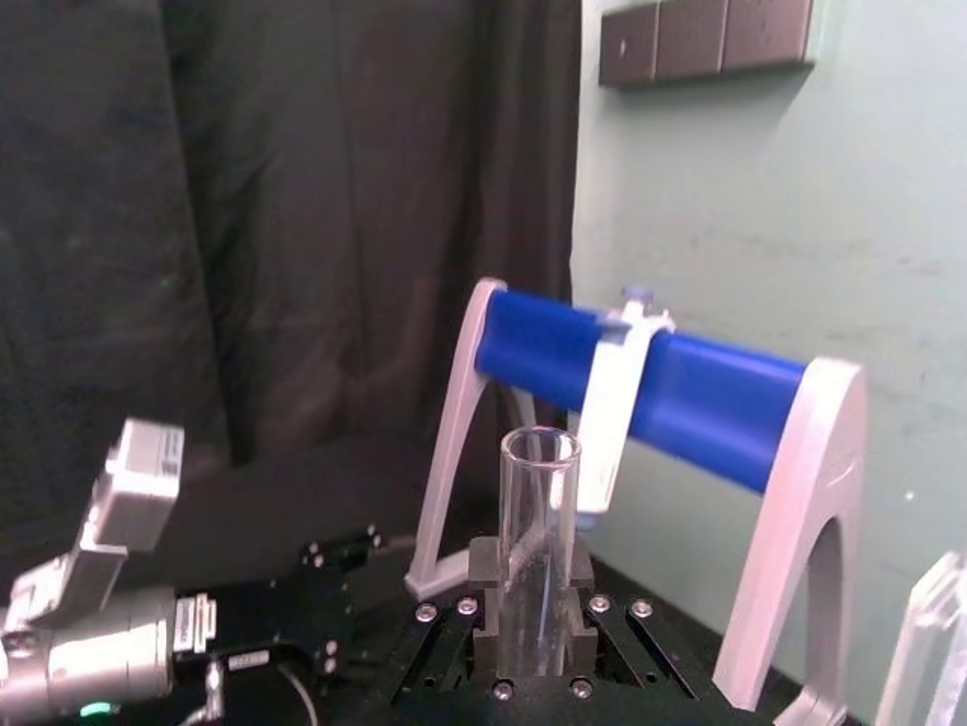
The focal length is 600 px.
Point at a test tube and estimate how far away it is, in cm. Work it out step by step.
Location: (535, 531)
Edge pixels: (499, 552), (572, 554)
Apparent span = √((572 - 499)² + (554 - 552)²) = 73 px
Physical span ≈ 1.6 cm
Distance from the camera = focal length · physical span / apparent span = 600 · 1.6 / 73 = 13.2 cm
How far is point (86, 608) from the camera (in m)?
0.275
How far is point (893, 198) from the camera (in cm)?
58.0
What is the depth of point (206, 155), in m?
0.639
